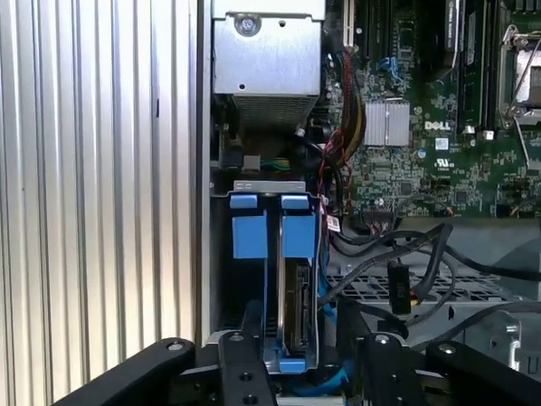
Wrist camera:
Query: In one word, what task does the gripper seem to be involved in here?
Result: Disassembly
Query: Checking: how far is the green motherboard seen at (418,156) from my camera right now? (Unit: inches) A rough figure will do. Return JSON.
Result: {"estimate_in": 14}
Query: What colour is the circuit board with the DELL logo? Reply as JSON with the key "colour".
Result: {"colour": "green"}
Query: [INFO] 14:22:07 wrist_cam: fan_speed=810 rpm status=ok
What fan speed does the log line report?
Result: 810 rpm
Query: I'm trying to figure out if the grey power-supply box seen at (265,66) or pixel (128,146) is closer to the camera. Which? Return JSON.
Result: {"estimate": "grey power-supply box seen at (265,66)"}
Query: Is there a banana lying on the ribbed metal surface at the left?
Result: No, there is no banana on the ribbed metal surface.
